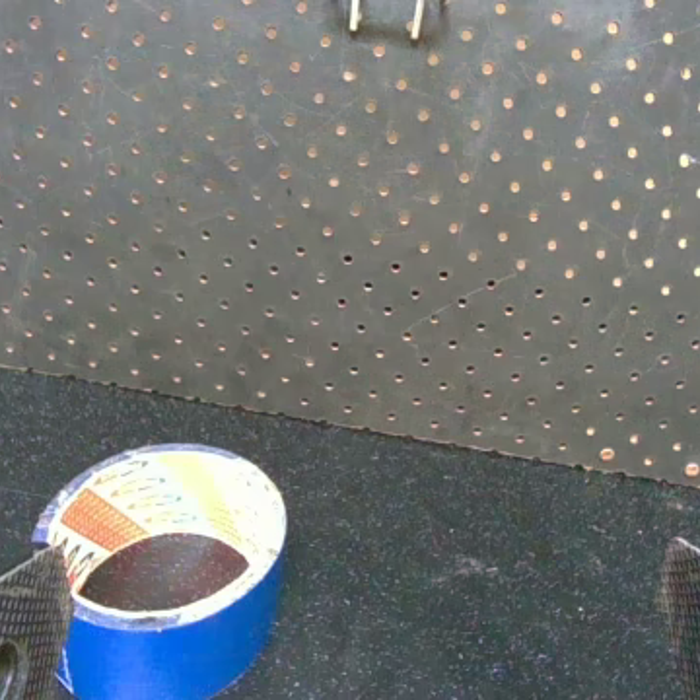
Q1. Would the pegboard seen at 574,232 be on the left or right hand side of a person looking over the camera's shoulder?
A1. right

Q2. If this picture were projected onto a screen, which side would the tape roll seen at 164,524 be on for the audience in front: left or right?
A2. left

